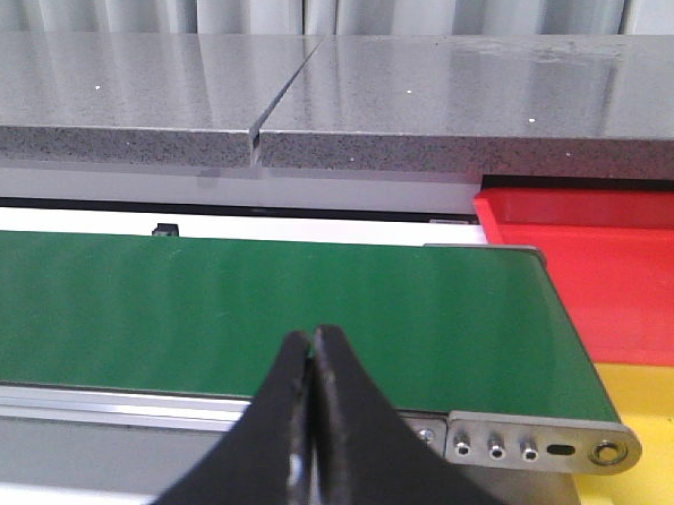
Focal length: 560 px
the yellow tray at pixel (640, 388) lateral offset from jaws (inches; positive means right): 7.5
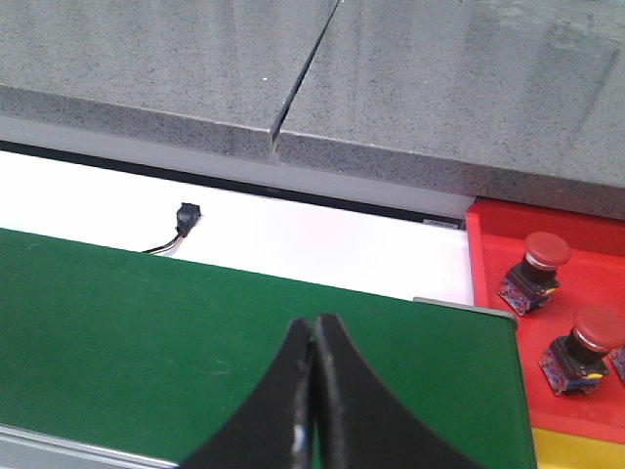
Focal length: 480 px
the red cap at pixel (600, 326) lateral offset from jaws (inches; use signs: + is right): 8.2
